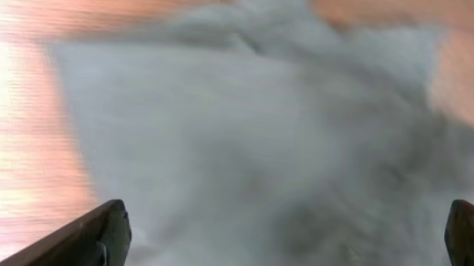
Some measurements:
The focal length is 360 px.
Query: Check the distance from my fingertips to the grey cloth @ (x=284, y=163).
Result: 17.3 cm
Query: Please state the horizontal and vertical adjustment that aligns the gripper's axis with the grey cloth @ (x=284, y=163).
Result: 0.5 cm left, 9.3 cm down
